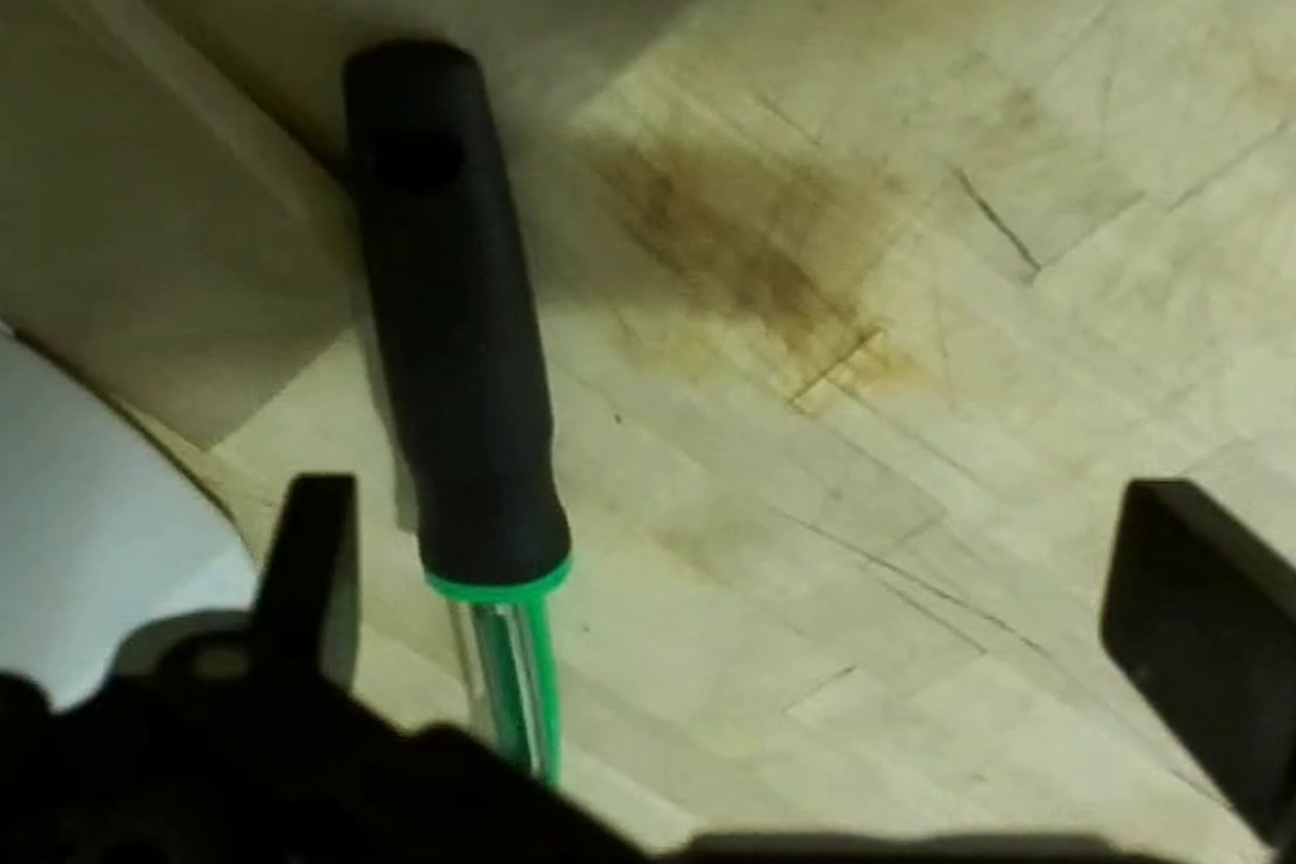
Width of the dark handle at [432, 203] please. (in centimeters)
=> approx. 2.8 centimeters
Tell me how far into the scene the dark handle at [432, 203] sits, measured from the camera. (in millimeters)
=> approx. 225 millimeters
